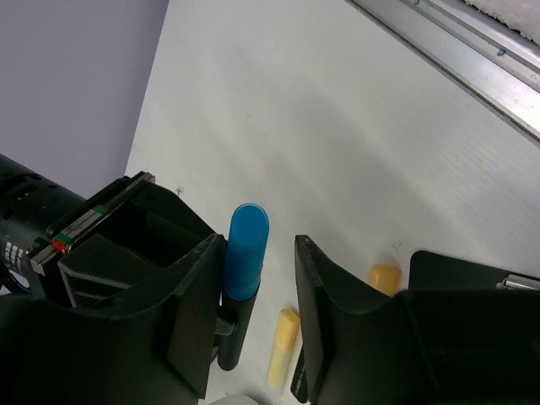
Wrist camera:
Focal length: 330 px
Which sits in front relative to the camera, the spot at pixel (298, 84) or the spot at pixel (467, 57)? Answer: The spot at pixel (467, 57)
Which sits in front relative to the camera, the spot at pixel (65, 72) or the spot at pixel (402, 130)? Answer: The spot at pixel (402, 130)
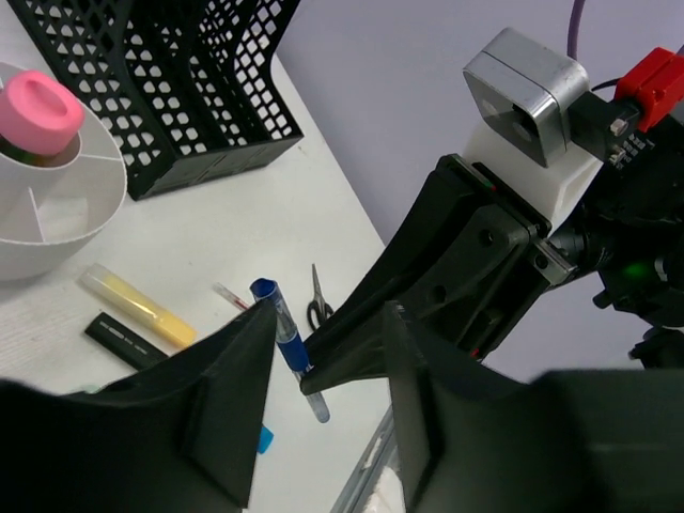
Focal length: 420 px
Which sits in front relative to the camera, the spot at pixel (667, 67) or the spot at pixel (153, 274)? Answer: The spot at pixel (667, 67)
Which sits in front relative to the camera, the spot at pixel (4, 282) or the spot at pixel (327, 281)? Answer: The spot at pixel (4, 282)
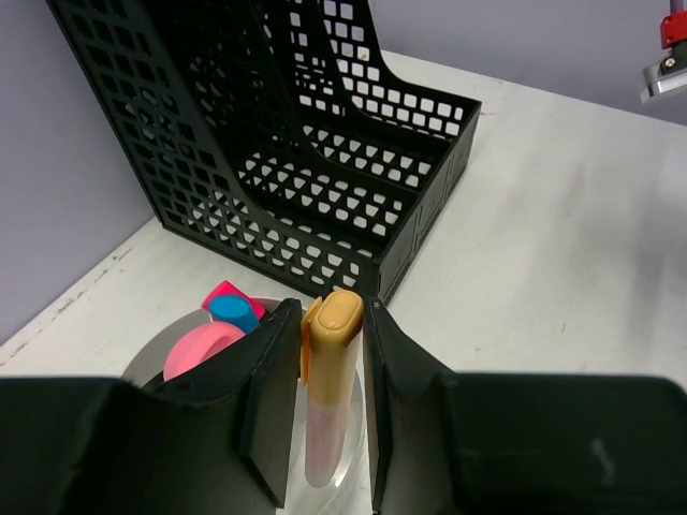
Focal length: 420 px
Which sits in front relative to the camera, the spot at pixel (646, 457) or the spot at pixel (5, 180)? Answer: The spot at pixel (646, 457)
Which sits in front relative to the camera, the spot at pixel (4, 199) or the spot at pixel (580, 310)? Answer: The spot at pixel (4, 199)
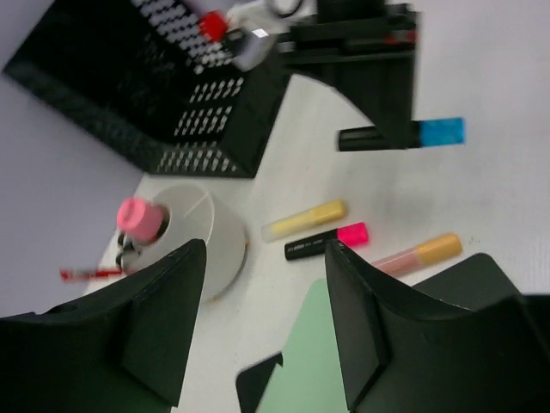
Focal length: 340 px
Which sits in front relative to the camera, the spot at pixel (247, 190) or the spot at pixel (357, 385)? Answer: The spot at pixel (357, 385)
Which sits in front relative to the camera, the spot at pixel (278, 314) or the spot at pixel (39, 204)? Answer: The spot at pixel (278, 314)
